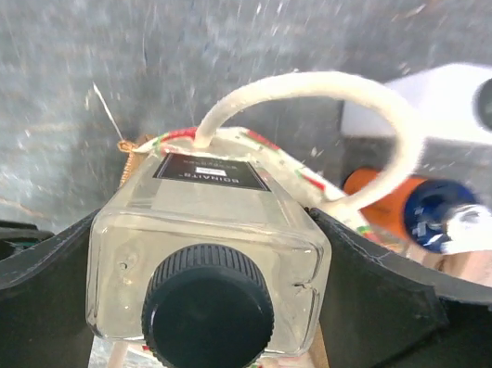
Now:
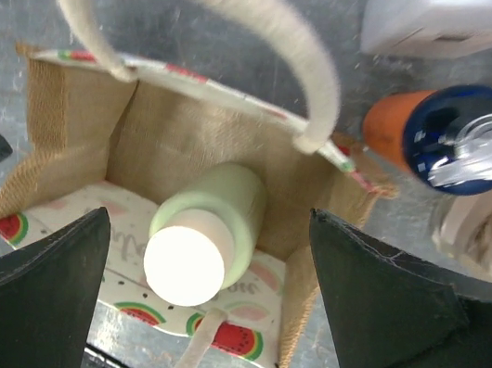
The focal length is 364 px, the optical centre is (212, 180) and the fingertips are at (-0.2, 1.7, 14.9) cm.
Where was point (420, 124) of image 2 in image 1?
[418, 203]
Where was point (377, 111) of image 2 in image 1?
[361, 182]
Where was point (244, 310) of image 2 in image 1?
[286, 355]
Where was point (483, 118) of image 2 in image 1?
[464, 207]
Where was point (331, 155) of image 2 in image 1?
[354, 219]
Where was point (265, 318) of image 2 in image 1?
[302, 357]
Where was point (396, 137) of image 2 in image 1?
[396, 210]
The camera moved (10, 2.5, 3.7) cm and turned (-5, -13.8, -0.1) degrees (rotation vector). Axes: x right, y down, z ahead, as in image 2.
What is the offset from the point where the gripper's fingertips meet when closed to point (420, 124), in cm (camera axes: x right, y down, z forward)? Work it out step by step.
In image 1: (418, 203)
Lens distortion: small
Without the rotation = (418, 203) rotated by (5, 13.8, 0.1) degrees = (554, 173)
Disparity in x = 554 − 420 = 134 px
Pixels from centre = 554 − 212 = 342 px
Depth = (focal length × move right − pixels from centre × move ahead) ÷ disparity = (364 × 10 − 342 × 3.7) ÷ 134 = (3640 − 1265.4) ÷ 134 = 2374.6 ÷ 134 = 17.7 cm
Right of the camera = (x − centre x) × depth ÷ focal length = (420 − 212) × 17.7 ÷ 364 = 10.1 cm
Down from the camera = (y − centre y) × depth ÷ focal length = (124 − 180) × 17.7 ÷ 364 = -2.7 cm
From the fingertips = (right, down, depth) − fingertips = (10.1, -2.7, 17.7) − (-0.2, 1.7, 14.9) = (10.3, -4.4, 2.8) cm
Between the fingers? no
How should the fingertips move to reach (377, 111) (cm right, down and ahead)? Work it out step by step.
In image 1: (361, 182)
Lens distortion: small
Without the rotation = (361, 182) rotated by (5, 13.8, 0.1) degrees = (478, 148)
Disparity in x = 478 − 377 = 101 px
Pixels from centre = 478 − 212 = 266 px
Depth = (focal length × move right − pixels from centre × move ahead) ÷ disparity = (364 × 10 − 266 × 3.7) ÷ 101 = (3640 − 984.2) ÷ 101 = 2655.8 ÷ 101 = 26.3 cm
Right of the camera = (x − centre x) × depth ÷ focal length = (377 − 212) × 26.3 ÷ 364 = 11.9 cm
Down from the camera = (y − centre y) × depth ÷ focal length = (111 − 180) × 26.3 ÷ 364 = -5.0 cm
From the fingertips = (right, down, depth) − fingertips = (11.9, -5.0, 26.3) − (-0.2, 1.7, 14.9) = (12.1, -6.7, 11.4) cm
Between the fingers? no
